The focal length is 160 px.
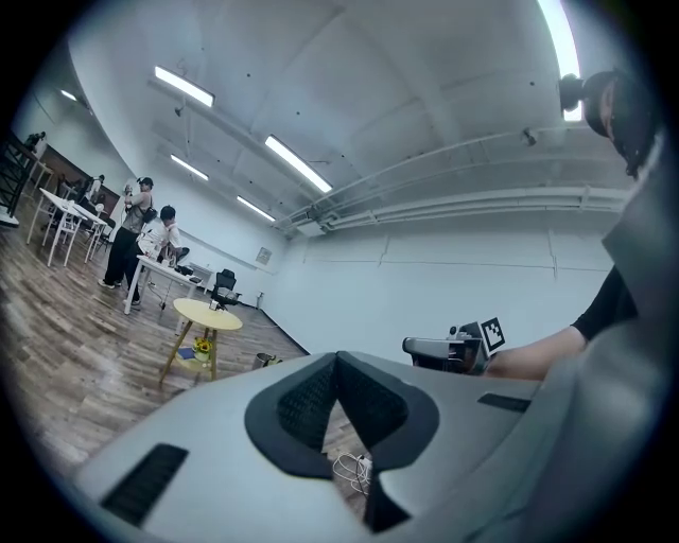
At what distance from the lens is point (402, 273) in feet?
8.754

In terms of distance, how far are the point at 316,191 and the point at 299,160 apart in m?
1.781

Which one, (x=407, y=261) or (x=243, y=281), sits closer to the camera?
(x=407, y=261)

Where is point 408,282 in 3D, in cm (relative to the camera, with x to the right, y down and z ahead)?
(112.8, 22.7, 251.3)

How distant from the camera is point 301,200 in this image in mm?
4584

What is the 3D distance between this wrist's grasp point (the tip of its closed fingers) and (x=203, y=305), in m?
1.840

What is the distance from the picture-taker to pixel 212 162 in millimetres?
3417

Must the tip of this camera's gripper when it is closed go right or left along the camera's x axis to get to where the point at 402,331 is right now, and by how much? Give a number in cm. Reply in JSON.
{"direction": "right", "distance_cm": 93.4}

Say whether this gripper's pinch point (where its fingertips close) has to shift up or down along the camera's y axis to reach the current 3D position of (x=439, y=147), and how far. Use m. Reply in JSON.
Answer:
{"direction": "up", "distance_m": 2.131}

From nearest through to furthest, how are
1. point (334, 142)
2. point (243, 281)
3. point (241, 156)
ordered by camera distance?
point (334, 142), point (241, 156), point (243, 281)

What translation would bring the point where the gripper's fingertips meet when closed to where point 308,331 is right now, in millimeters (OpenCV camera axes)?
(-771, 1437, 3520)

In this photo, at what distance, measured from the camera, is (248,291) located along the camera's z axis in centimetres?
583.0

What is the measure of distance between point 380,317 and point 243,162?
498.1cm

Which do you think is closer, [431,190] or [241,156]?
[431,190]

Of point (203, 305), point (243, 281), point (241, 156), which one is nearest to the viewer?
point (203, 305)

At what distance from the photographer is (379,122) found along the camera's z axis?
2.037 m

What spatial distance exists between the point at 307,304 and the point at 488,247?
3.951 m

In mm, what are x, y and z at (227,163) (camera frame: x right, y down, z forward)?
(-3240, -3028, 3559)

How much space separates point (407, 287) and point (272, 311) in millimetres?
4615

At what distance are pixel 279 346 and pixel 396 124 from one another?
479.1 centimetres

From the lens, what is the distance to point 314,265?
4.632 meters

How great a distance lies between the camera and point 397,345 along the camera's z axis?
220.8cm

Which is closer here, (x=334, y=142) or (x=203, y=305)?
(x=203, y=305)

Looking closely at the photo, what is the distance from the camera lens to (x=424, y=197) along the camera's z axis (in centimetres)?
279.8

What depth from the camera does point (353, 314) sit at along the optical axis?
2.987 meters

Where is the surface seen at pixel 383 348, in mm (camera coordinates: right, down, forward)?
(679, 1254, 2328)

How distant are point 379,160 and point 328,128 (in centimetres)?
113.6
